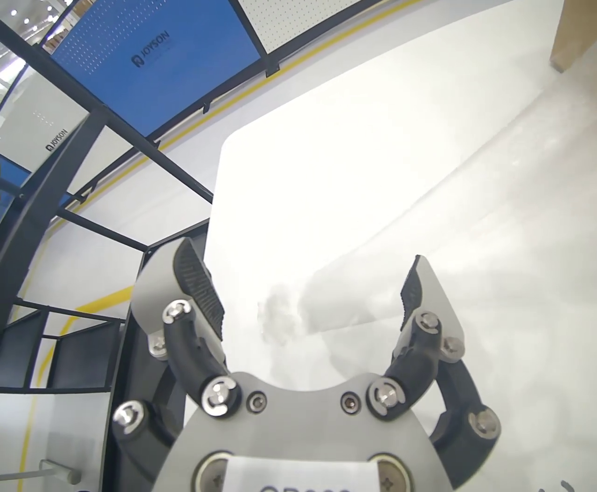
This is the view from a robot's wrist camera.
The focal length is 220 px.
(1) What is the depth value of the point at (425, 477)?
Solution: Somewhere near 4.8 centimetres.
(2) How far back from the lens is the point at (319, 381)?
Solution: Somewhere near 16.2 centimetres.
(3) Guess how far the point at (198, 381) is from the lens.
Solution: That's 6.1 centimetres.
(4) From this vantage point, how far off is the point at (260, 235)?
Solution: About 25.7 centimetres from the camera.
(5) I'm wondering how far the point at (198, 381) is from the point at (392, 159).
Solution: Just about 23.4 centimetres.
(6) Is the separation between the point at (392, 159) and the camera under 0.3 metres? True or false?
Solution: true
